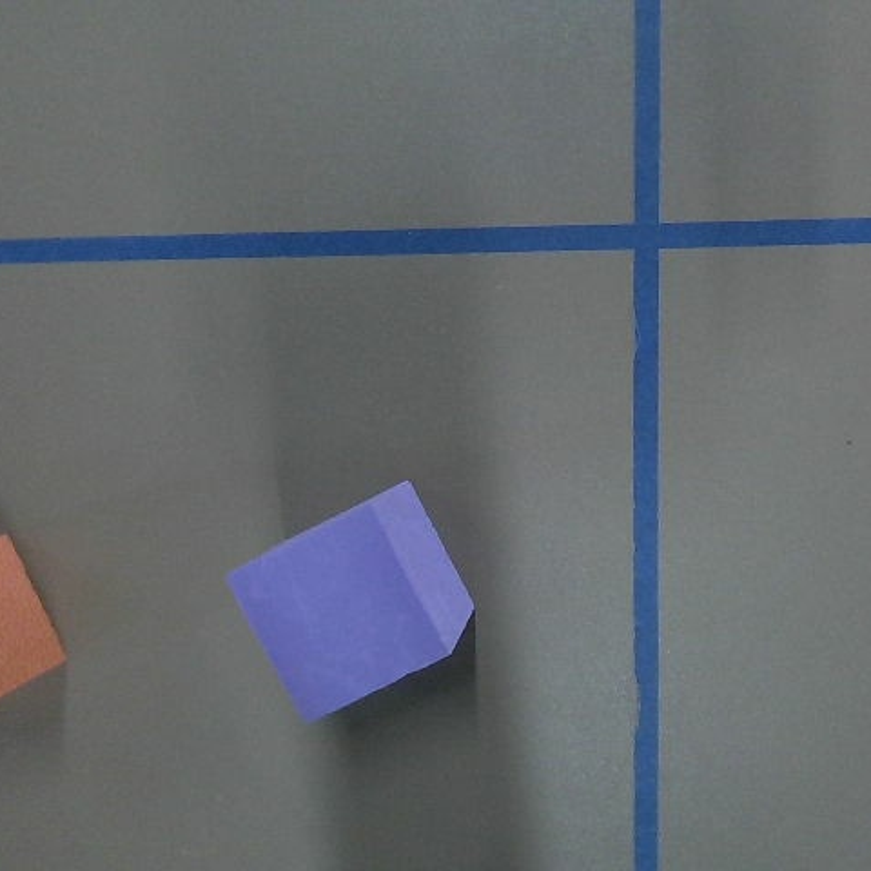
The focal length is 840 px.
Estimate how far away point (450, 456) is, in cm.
35.2
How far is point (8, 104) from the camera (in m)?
0.346
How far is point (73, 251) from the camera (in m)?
0.351
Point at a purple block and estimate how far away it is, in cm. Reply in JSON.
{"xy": [354, 603], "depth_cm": 29.4}
